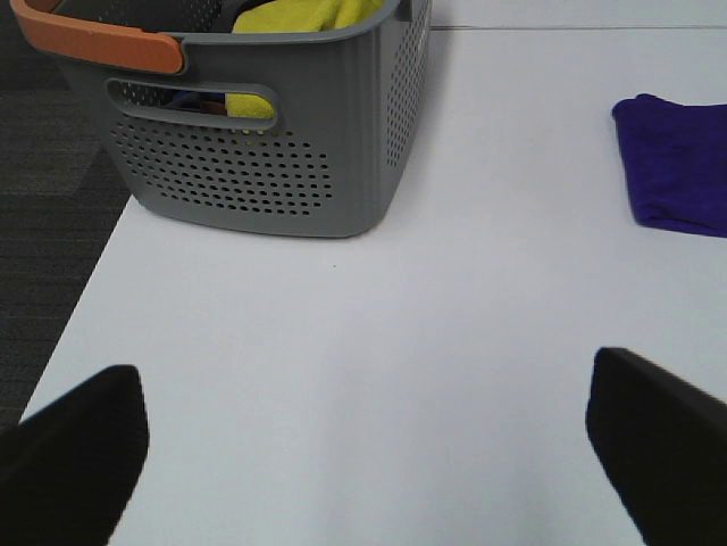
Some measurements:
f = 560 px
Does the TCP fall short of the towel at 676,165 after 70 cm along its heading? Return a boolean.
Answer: false
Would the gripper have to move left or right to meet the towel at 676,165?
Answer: right
